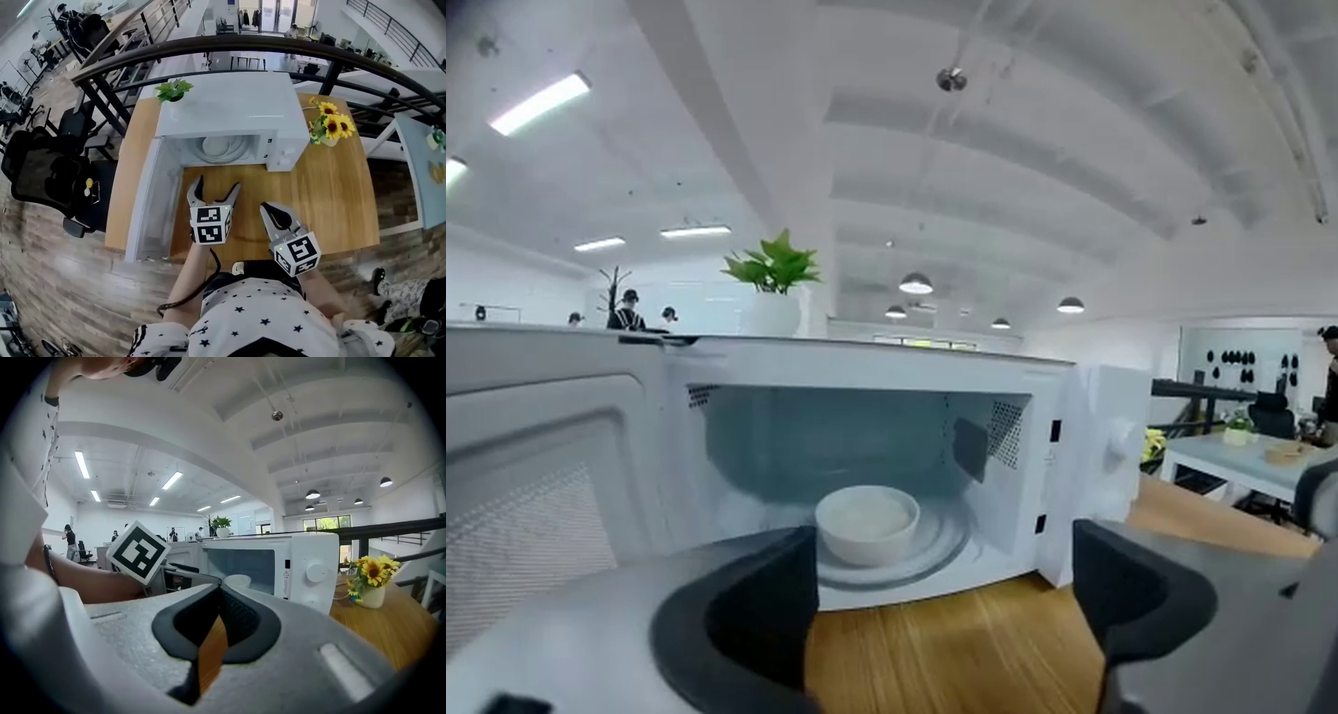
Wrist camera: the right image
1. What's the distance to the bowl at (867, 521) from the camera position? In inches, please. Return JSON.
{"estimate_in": 9.9}
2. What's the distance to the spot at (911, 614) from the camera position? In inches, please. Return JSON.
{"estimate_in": 7.9}
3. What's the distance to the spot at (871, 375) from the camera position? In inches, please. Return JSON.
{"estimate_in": 7.8}
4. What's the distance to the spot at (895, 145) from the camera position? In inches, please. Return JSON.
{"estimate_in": 116.8}
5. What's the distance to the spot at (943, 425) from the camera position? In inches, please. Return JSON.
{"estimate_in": 18.6}
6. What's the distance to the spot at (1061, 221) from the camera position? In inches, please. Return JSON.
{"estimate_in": 143.5}
